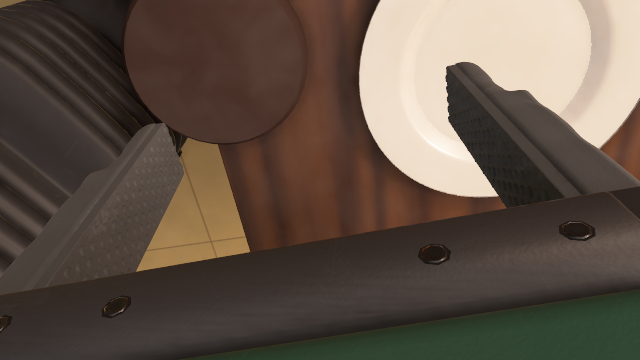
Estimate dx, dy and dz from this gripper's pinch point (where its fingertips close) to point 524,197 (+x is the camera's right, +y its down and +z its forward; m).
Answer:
(0.056, 0.027, -0.070)

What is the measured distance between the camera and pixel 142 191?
15.2 cm

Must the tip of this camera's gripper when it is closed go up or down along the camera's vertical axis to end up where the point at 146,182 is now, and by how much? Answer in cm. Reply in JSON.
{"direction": "down", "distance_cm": 2.4}

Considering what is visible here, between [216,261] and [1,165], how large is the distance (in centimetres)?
47.5

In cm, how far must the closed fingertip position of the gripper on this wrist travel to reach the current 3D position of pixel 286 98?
23.3

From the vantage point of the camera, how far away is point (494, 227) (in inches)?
2.81

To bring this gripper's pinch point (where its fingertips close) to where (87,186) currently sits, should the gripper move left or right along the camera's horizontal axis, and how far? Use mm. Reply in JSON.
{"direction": "left", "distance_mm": 67}

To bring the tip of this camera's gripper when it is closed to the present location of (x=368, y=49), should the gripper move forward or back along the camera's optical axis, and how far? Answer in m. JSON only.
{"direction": "forward", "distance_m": 0.210}

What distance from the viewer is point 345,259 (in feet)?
0.24

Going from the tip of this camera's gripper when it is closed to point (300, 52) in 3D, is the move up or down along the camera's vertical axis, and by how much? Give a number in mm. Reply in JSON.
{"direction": "up", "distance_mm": 85}

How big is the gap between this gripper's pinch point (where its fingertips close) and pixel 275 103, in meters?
0.24

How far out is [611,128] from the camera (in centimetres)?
43.4

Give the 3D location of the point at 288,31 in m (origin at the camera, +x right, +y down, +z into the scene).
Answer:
(-0.026, -0.123, 0.382)

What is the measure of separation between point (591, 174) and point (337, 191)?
0.39 m

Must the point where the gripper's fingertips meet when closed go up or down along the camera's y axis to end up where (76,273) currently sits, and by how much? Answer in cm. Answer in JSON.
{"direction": "down", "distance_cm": 4.6}

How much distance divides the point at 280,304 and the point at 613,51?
0.44m

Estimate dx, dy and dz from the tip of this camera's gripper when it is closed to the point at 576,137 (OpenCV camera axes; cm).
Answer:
(6.6, 1.3, -7.4)

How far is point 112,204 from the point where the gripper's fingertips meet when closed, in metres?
0.08

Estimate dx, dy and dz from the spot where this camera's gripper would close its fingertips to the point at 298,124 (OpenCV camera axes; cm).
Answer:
(-1.6, -3.1, 26.3)

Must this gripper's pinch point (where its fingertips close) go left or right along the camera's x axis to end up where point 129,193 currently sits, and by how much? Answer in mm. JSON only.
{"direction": "left", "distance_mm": 55}
